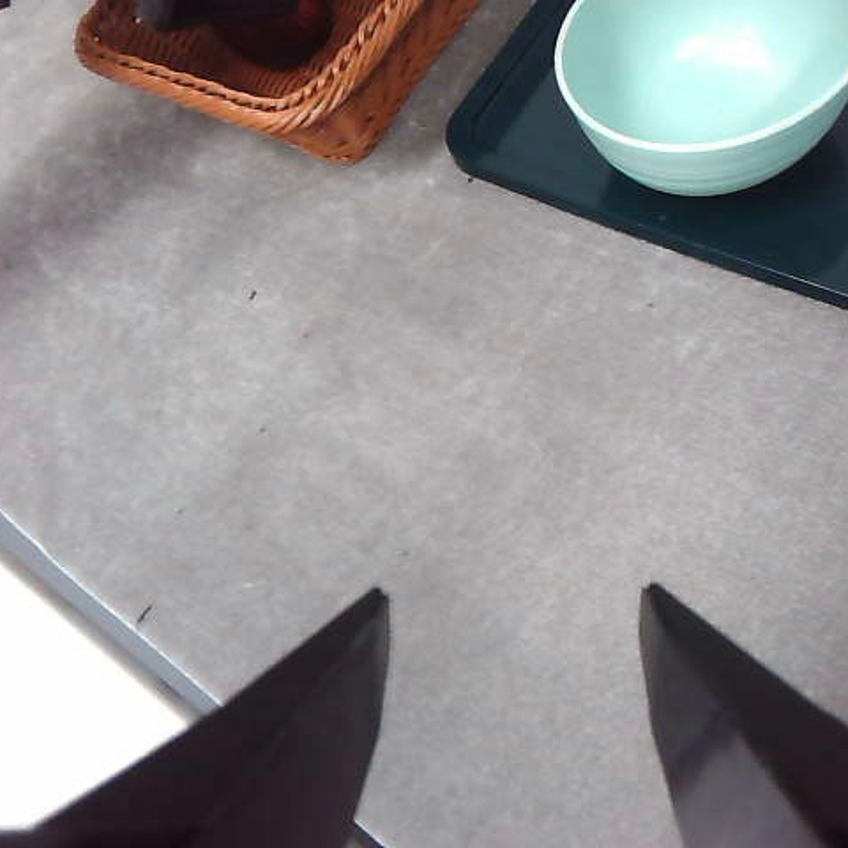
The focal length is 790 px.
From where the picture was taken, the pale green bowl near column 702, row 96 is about 0.363 metres away.
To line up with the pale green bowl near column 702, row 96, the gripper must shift right.
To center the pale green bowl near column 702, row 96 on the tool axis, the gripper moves 0.087 metres right and 0.079 metres up.
